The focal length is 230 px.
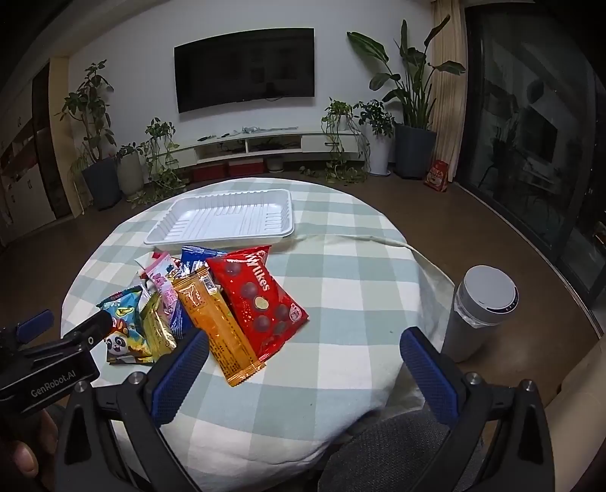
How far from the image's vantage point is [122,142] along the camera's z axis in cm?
167.2

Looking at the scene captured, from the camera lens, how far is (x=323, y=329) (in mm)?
254

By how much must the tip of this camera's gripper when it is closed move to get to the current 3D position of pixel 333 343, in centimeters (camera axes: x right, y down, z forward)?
(3.0, 5.1, 11.0)

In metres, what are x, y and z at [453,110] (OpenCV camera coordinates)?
(1.530, -1.544, 1.626)

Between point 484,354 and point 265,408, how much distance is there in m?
0.847

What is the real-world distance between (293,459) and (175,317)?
186 mm

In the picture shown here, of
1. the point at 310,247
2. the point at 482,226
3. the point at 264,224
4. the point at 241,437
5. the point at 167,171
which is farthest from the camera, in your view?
the point at 167,171

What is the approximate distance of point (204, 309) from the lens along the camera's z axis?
0.220 m

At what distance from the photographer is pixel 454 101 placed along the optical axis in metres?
1.565

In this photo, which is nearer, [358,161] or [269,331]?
[269,331]

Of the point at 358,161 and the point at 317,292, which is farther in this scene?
the point at 358,161

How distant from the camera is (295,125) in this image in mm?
1998

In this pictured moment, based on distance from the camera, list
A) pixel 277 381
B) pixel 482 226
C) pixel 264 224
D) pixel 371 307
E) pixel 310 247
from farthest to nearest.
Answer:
pixel 482 226 > pixel 264 224 > pixel 310 247 > pixel 371 307 > pixel 277 381

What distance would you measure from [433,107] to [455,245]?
62.08 inches

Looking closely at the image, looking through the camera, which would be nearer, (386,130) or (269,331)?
(269,331)

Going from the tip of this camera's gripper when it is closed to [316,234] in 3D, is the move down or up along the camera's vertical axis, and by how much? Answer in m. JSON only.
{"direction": "up", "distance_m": 0.084}

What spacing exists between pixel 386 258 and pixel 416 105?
217.8cm

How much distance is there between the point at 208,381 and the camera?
19.9cm

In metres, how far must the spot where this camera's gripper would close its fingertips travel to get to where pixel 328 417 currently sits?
0.114

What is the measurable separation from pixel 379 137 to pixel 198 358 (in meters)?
2.243

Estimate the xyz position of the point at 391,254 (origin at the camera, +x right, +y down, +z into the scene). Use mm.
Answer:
(142, -13, 363)

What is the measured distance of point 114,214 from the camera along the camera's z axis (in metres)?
1.674

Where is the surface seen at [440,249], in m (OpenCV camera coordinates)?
(0.783, -0.069, 1.171)

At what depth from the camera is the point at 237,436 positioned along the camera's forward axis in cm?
15.6

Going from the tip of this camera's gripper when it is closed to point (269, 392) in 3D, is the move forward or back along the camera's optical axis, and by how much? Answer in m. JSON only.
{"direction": "forward", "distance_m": 0.066}

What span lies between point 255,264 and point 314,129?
2.045m

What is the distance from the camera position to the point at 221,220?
0.457m
